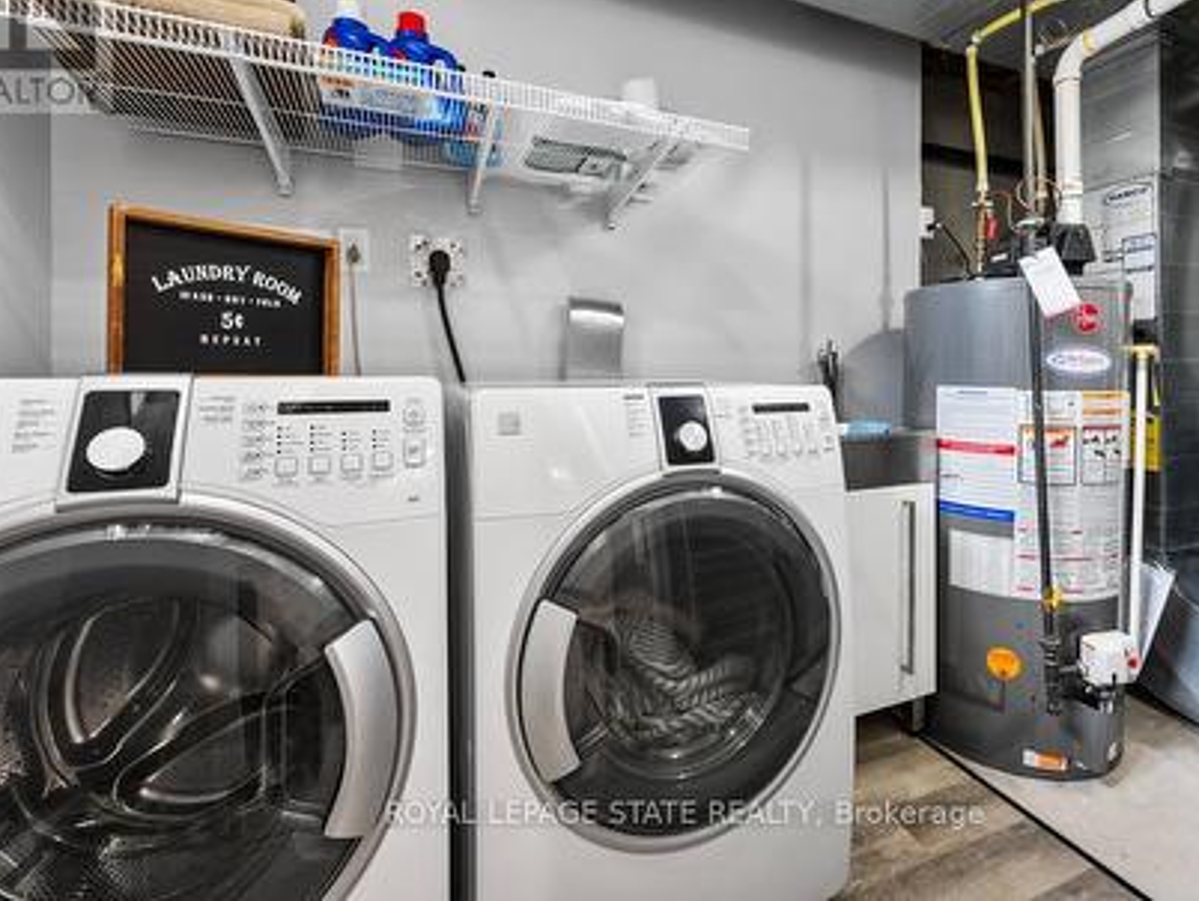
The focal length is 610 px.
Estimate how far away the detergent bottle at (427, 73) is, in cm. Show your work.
Edges: (405, 10), (452, 138)
Real span: about 27.1 cm
Span in pixels = sqrt((452 - 405)^2 + (138 - 10)^2) = 136 px
Distance = focal length * real span / span in pixels = 610 * 27.1 / 136 = 121.6 cm
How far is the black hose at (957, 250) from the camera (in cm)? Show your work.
Edges: (940, 221), (970, 277)
Real span: about 24.1 cm
Span in pixels = sqrt((970 - 940)^2 + (277 - 221)^2) = 64 px
Distance = focal length * real span / span in pixels = 610 * 24.1 / 64 = 229.7 cm
